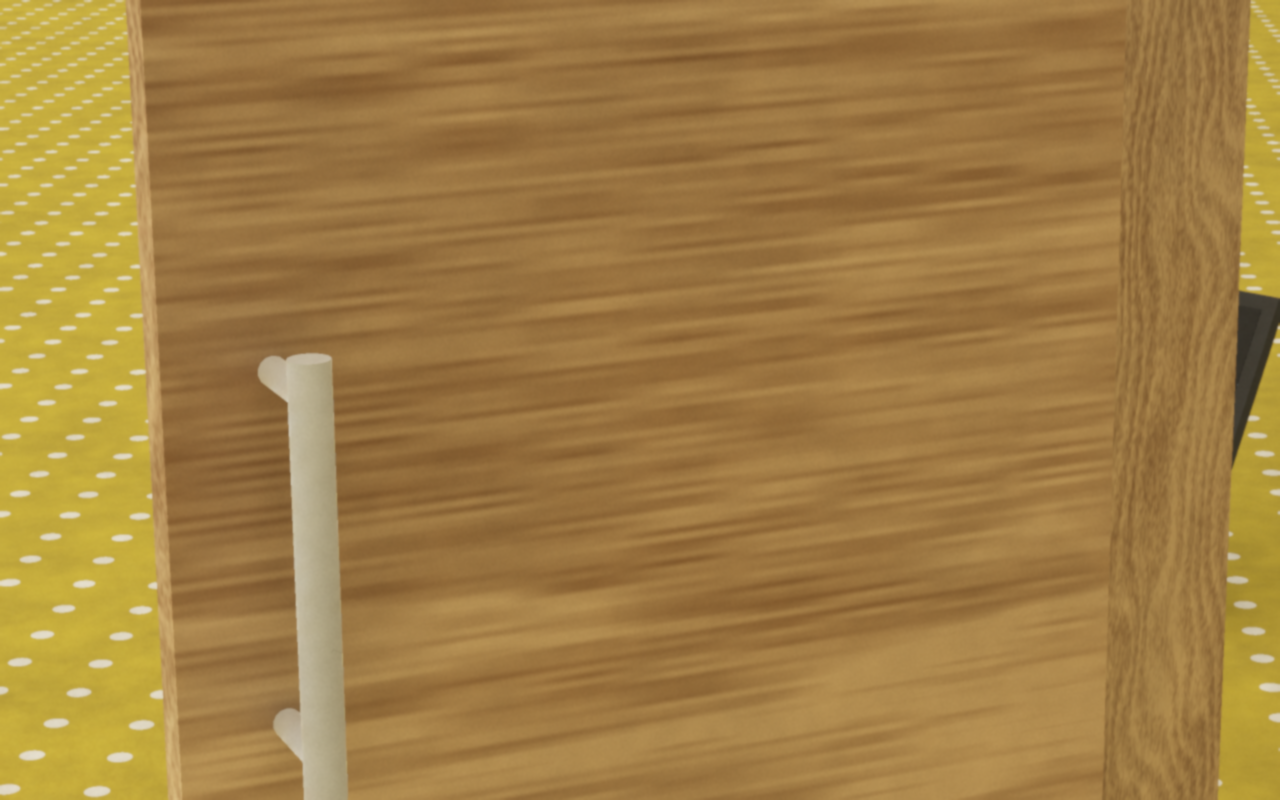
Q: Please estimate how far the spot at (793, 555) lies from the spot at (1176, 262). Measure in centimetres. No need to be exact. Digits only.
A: 18
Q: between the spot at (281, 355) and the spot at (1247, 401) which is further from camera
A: spot at (1247, 401)
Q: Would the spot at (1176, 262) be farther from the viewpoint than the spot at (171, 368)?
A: yes
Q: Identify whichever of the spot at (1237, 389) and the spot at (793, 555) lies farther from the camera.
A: spot at (1237, 389)
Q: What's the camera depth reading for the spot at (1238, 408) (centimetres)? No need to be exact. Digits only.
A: 176
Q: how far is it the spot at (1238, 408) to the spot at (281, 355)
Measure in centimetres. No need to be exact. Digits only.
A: 108
